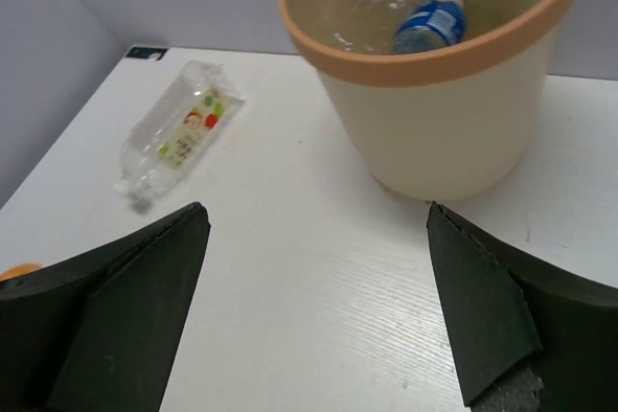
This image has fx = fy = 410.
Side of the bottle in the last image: right.
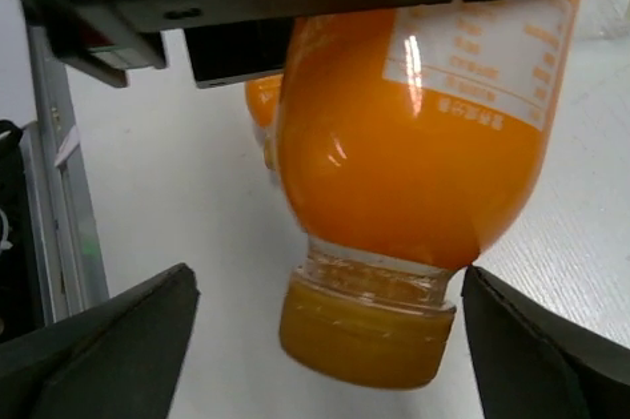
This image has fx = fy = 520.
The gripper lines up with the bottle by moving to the right.
